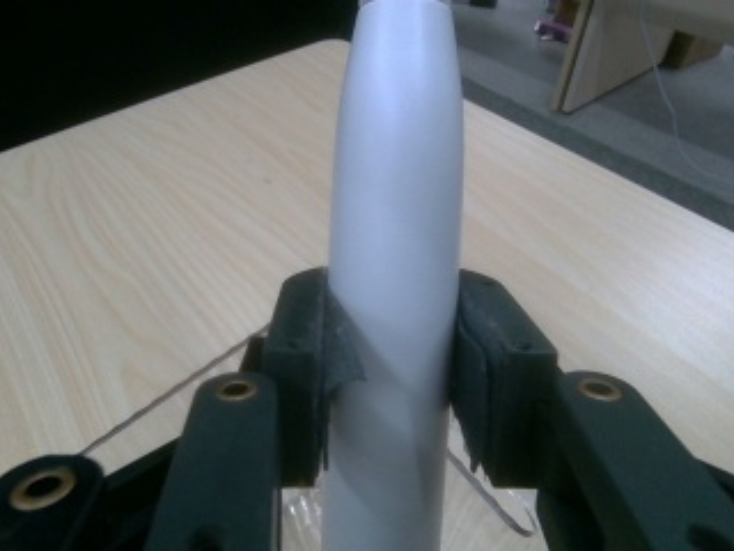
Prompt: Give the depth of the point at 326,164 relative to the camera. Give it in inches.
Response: I'd say 15.4 inches.

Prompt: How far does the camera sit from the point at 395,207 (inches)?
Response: About 3.3 inches from the camera.

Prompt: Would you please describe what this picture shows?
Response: A dark two-fingered gripper is holding a smooth, pale cylindrical object upright, with a light wood-grain tabletop behind it and a grey floor in the background.

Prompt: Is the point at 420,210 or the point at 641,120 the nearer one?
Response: The point at 420,210 sits closer.

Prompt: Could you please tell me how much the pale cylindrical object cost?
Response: I'm sorry, but I can't tell its price from a photo.

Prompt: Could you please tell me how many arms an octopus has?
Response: An octopus has eight arms.

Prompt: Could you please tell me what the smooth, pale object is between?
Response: The two dark gripper fingers.

